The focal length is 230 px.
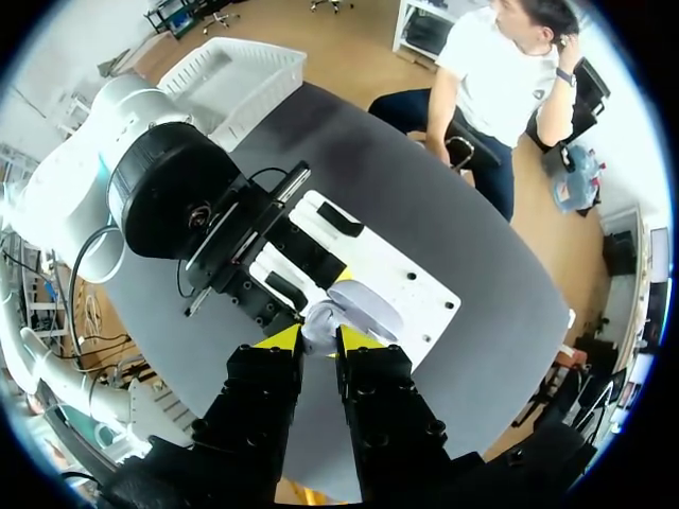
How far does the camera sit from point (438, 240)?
32.3 cm

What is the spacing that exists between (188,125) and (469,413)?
21.46 inches

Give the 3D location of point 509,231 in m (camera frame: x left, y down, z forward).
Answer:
(-0.342, -0.030, 0.319)

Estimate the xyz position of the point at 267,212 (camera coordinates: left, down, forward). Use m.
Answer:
(0.036, -0.021, 0.132)

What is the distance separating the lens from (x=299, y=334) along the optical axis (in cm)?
10.5

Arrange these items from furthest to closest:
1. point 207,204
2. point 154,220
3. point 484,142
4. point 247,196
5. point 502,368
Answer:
1. point 484,142
2. point 502,368
3. point 247,196
4. point 207,204
5. point 154,220

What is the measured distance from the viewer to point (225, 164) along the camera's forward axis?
3.96 inches

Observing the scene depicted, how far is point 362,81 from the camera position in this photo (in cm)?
125.2

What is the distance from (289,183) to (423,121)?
723mm

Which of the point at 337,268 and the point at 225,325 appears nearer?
the point at 337,268

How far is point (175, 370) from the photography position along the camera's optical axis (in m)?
0.312

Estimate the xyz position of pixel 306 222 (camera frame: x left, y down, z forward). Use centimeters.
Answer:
(3.1, -3.7, 32.7)

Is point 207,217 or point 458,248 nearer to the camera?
point 207,217

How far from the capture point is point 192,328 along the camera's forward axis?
0.322 meters

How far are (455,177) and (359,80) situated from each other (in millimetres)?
1402

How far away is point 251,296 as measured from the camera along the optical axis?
5.36 inches

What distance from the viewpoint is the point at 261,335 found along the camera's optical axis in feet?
1.036

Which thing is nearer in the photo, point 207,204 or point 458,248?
point 207,204

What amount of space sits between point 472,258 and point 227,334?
0.419 m

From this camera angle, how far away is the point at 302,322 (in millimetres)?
137

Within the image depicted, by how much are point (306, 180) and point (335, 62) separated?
162.3cm

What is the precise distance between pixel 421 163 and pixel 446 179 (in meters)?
0.051

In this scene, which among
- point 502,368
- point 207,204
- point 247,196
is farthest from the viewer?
point 502,368
